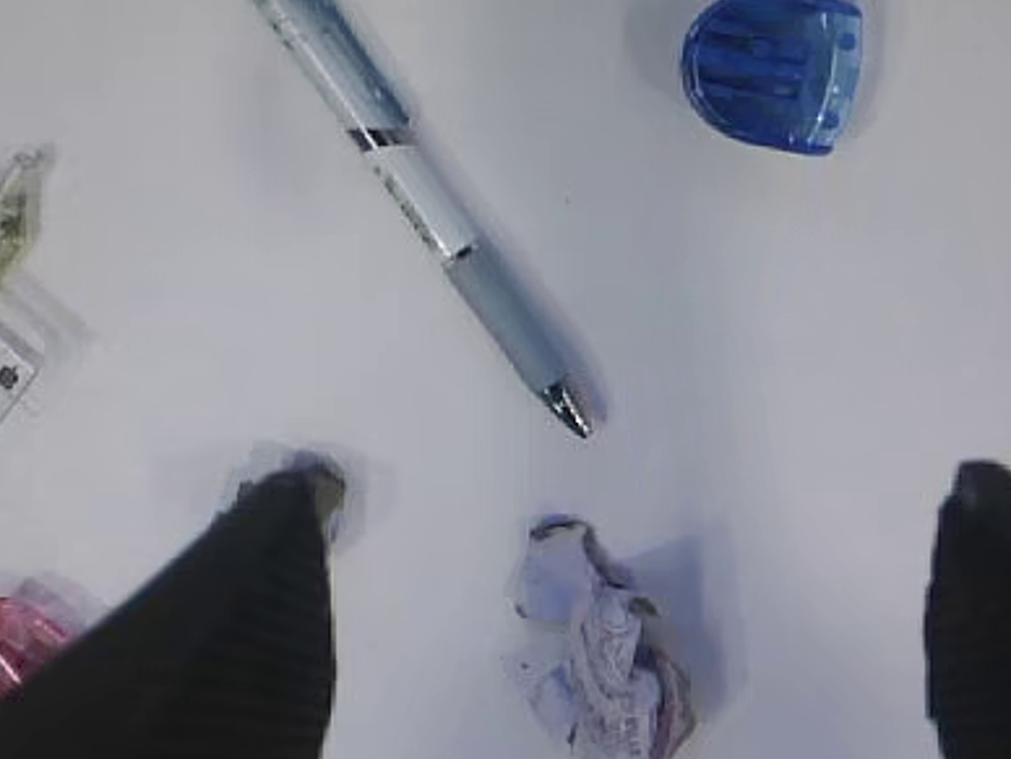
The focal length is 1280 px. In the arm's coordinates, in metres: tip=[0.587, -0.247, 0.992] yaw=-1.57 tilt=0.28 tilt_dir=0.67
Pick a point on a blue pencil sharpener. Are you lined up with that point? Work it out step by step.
Blue pencil sharpener: pixel (769, 61)
Where the gripper would land: (744, 173)
Offset right in the image ≈ 0.006 m
Offset up in the image ≈ 0.028 m
Image right, in the arm's axes = (cos(yaw), sin(yaw)) = (cos(-1.57), sin(-1.57)) = (0.001, -1.000)
Image up, in the arm's axes = (-sin(yaw), cos(yaw)) = (1.000, 0.001)
Move = offset right · image right + offset up · image up = 0.006 · (0.001, -1.000) + 0.028 · (1.000, 0.001) = (0.028, -0.006) m
Target = tip + move = (0.587, -0.247) + (0.028, -0.006) = (0.615, -0.253) m
Distance to move = √(0.028² + (-0.006)²) = 0.029 m
Lined up (within 0.02 m)? 0.029 ≥ 0.02, so no
